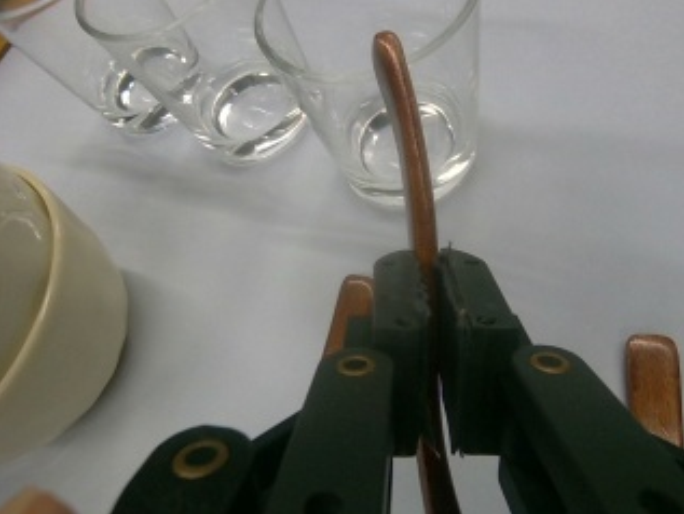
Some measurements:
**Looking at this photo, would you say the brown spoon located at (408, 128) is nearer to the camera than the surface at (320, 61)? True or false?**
True.

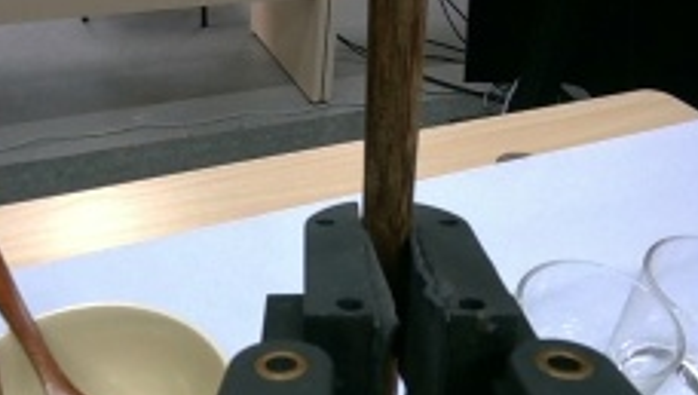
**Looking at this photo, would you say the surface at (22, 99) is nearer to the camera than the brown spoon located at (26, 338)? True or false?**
False.

